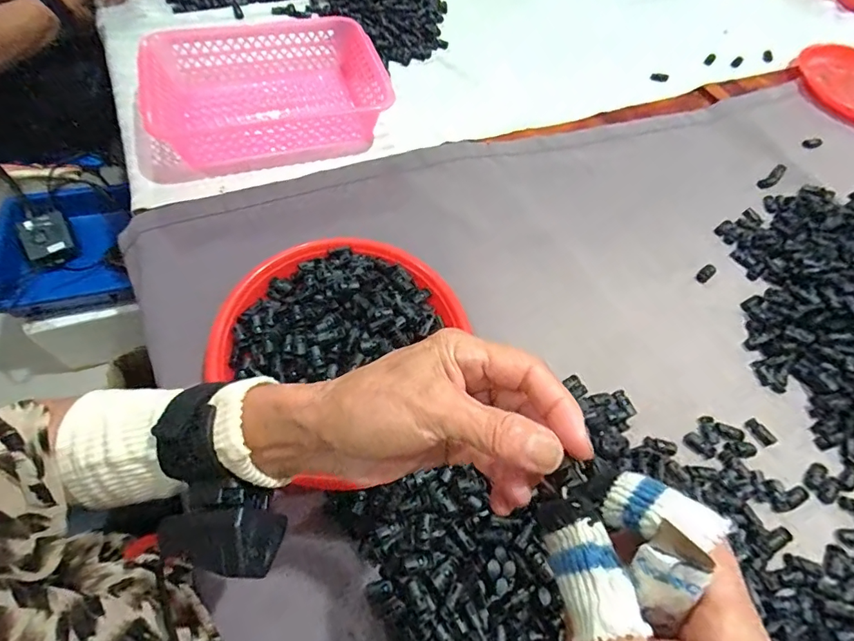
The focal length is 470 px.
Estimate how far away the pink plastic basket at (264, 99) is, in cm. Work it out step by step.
Opposite edges: (135, 120), (394, 91)
Real size ≈ 36.2 cm
Size in the image = √((394 - 135)² + (120 - 91)²) = 261 px
Distance from the camera = focal length × real size / size in the image = 470 × 36.2 / 261 = 65.2 cm
